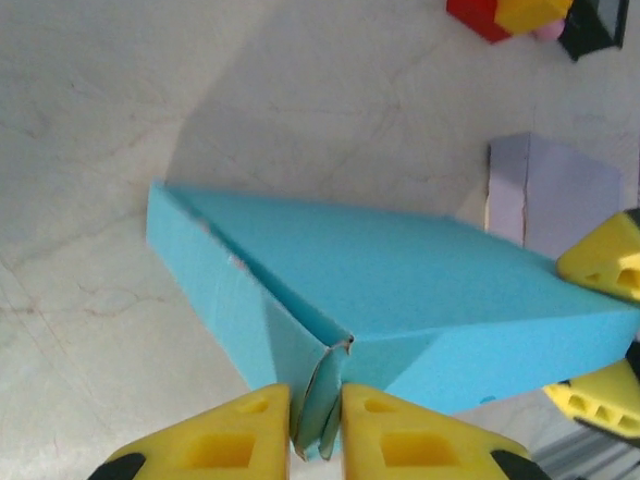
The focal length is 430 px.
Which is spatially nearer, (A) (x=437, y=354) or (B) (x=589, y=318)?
(A) (x=437, y=354)

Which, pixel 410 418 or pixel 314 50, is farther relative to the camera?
pixel 314 50

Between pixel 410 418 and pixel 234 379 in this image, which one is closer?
pixel 410 418

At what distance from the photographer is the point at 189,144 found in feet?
0.654

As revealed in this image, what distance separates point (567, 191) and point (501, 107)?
0.091 m

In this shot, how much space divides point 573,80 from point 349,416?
49.9 centimetres

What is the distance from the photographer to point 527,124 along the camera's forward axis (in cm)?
39.2

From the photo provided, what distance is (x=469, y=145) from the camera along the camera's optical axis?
33.8 cm

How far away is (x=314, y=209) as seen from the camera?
0.208m

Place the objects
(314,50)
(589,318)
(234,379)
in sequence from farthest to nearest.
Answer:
(314,50) > (234,379) > (589,318)

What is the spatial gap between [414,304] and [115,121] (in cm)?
14.5

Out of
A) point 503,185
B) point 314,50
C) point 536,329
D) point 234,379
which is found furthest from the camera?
point 503,185

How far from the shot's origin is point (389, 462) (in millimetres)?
69

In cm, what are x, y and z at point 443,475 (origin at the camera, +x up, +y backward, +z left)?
(-3.2, -5.8, -1.7)

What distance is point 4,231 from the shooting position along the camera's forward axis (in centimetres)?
15.6

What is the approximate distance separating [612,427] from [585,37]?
0.362 metres

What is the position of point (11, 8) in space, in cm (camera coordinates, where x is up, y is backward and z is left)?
(8.6, -15.7, 11.5)

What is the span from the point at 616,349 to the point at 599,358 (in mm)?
16

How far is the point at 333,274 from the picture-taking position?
4.85 inches

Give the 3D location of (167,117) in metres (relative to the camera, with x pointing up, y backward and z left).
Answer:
(0.056, -0.193, 0.069)

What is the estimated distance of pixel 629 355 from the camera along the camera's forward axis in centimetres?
25.0

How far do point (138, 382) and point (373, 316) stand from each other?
0.436ft

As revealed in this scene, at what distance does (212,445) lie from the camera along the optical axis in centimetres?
7.0
